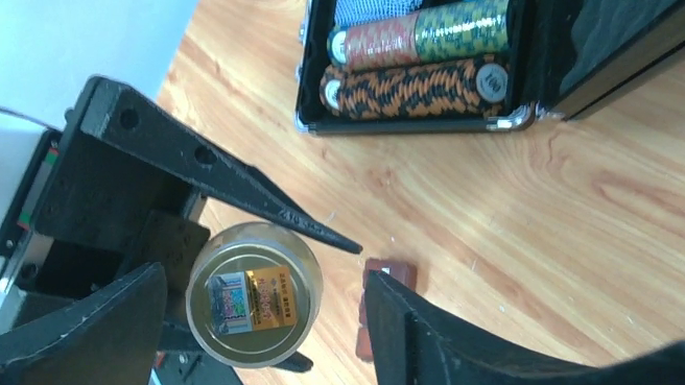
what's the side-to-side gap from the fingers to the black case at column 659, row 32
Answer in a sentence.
To line the gripper up with the black case, it needs to move 142 mm right.
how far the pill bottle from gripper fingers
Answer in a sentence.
The distance separating the pill bottle from the fingertips is 13 mm.
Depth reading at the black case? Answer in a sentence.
The black case is at a depth of 160 mm.
